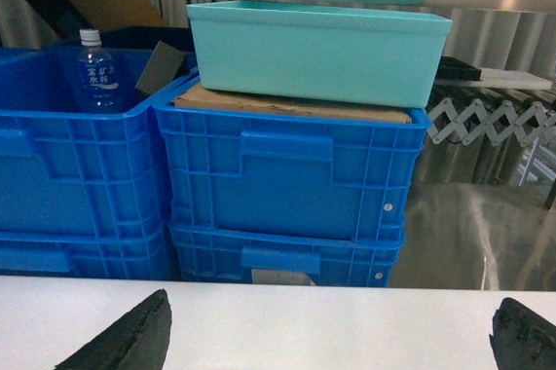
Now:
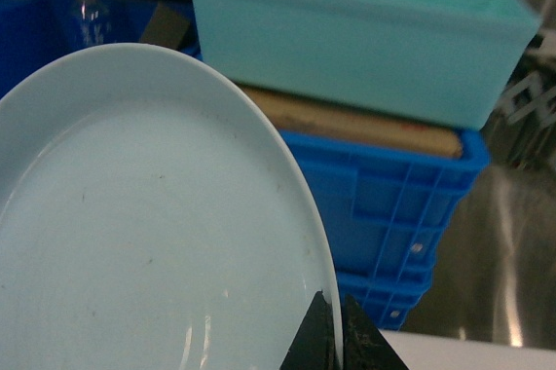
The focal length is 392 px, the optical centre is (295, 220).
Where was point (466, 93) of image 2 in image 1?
[409, 79]
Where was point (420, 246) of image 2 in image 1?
[390, 206]
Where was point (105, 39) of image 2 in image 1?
[109, 79]
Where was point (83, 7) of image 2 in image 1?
[89, 55]
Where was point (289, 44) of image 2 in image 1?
[269, 54]
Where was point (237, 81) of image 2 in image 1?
[228, 90]
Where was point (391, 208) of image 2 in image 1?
[363, 172]
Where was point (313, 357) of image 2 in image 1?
on the gripper
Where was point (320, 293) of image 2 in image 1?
on the gripper
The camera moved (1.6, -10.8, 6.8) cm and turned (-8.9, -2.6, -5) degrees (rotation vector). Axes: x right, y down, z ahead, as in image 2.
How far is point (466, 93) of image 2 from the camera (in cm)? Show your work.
Same point in image 1: (409, 79)
Lens distortion: small
Without the rotation = (409, 79) rotated by (8.9, 2.6, 5) degrees = (453, 15)
Shift in y = 15 − 93 = -78 px
Pixels from centre = 15 − 220 = -205 px
Depth = (focal length × move down − pixels from centre × move ahead) / shift = (392 × (-10.8) − (-205) × 6.8) / (-78) = (-4233.6 − (-1394)) / (-78) = -2839.6 / (-78) = 36.4 cm
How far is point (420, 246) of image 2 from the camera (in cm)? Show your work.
Same point in image 1: (390, 206)
Lens distortion: small
Without the rotation = (390, 206) rotated by (8.9, 2.6, 5) degrees = (414, 153)
Shift in y = 153 − 246 = -93 px
Pixels from centre = 153 − 220 = -67 px
Depth = (focal length × move down − pixels from centre × move ahead) / shift = (392 × (-10.8) − (-67) × 6.8) / (-93) = (-4233.6 − (-455.6)) / (-93) = -3778 / (-93) = 40.6 cm
